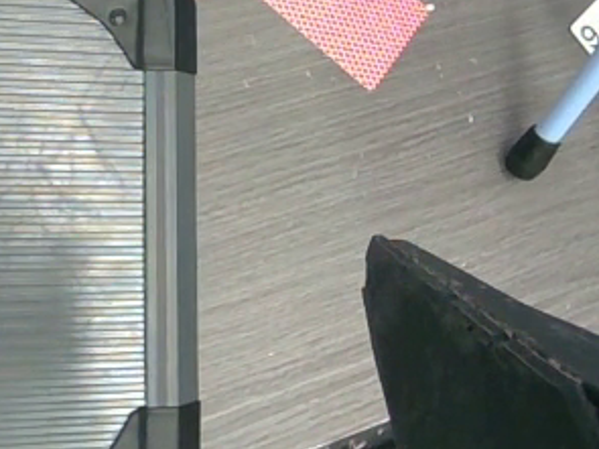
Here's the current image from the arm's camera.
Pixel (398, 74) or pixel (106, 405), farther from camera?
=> Pixel (398, 74) is the farther one.
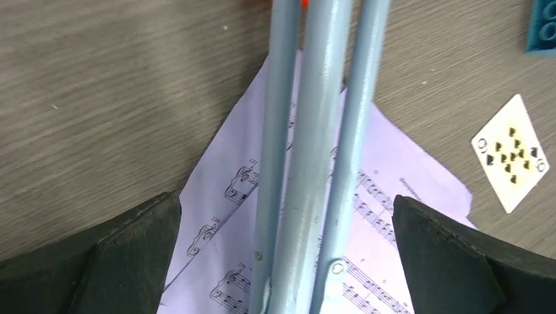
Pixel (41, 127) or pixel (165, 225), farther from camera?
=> Pixel (41, 127) is the farther one.
